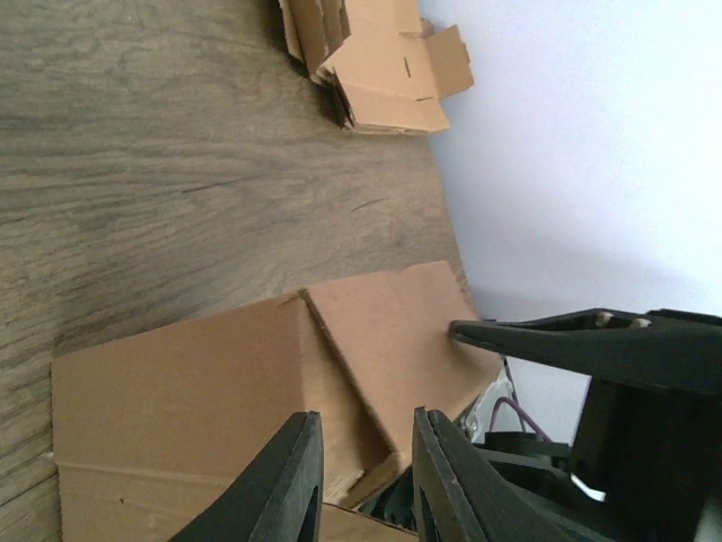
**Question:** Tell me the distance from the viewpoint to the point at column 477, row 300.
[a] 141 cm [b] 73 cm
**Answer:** b

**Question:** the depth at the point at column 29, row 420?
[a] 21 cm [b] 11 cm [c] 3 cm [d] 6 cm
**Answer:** a

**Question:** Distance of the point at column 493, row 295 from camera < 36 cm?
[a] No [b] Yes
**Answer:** a

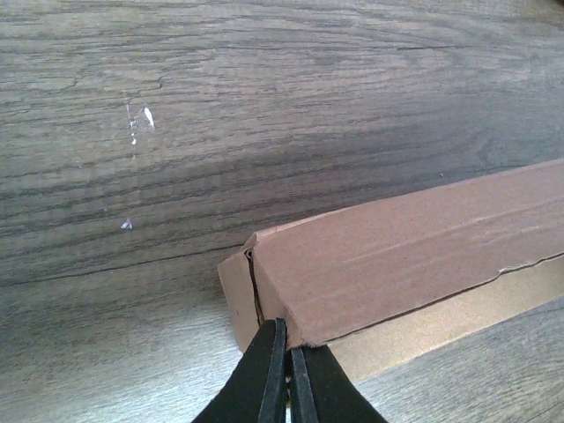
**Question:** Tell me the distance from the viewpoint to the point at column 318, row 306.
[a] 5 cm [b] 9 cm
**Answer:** b

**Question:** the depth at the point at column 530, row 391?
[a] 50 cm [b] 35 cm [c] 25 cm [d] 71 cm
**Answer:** c

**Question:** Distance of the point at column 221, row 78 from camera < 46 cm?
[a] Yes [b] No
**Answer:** a

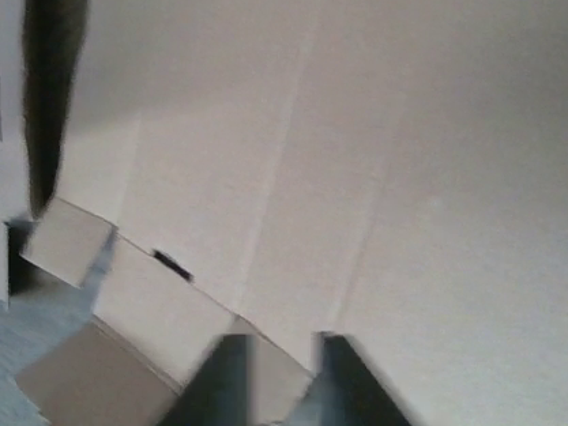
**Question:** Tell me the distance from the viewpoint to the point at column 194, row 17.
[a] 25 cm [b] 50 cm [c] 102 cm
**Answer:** a

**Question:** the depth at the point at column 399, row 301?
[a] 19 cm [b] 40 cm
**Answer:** a

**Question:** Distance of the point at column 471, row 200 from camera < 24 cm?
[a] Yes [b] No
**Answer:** a

